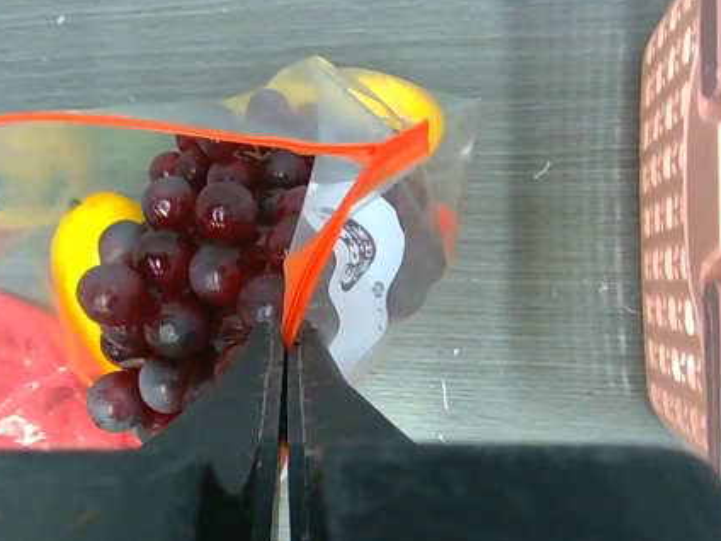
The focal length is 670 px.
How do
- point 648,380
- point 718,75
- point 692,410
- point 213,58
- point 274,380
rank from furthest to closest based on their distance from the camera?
point 213,58, point 648,380, point 692,410, point 718,75, point 274,380

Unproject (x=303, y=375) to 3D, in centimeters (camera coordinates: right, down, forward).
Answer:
(-1.0, 1.7, 11.1)

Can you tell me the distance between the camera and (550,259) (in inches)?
15.03

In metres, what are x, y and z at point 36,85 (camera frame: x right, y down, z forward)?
(-0.213, -0.121, 0.417)

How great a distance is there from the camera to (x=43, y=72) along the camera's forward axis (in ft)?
1.367

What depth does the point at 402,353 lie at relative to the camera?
389mm

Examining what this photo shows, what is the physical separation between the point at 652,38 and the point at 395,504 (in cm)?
36.8

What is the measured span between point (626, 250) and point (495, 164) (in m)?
0.085

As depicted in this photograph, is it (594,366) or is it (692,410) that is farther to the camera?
(594,366)

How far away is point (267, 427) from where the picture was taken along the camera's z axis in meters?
0.089

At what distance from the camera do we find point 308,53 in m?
0.399

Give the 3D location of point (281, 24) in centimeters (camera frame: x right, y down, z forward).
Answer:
(-4.8, -14.9, 40.0)

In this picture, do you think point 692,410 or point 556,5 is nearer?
point 692,410

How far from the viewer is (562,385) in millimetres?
380

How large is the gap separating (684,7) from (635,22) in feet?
0.303

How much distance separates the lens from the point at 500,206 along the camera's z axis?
38.5 cm

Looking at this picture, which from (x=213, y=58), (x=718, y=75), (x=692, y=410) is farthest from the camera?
(x=213, y=58)

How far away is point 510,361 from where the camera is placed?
38.3 centimetres

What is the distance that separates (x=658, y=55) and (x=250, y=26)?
0.743ft

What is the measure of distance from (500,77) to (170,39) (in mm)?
203

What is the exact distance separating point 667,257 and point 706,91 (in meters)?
0.103

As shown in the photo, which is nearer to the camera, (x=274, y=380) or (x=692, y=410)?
(x=274, y=380)

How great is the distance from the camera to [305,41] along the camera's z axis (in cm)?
39.9
